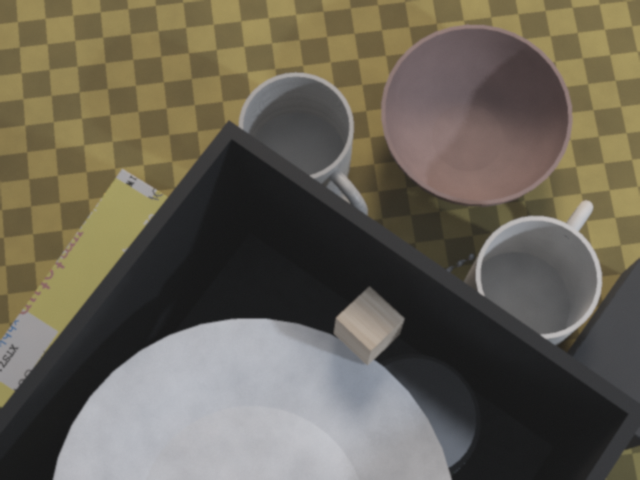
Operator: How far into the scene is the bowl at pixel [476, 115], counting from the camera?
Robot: 0.949 metres
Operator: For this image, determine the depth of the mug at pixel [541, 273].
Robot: 0.916 metres
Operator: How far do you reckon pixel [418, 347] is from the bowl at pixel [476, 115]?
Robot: 0.197 metres
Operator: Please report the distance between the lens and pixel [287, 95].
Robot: 0.911 metres
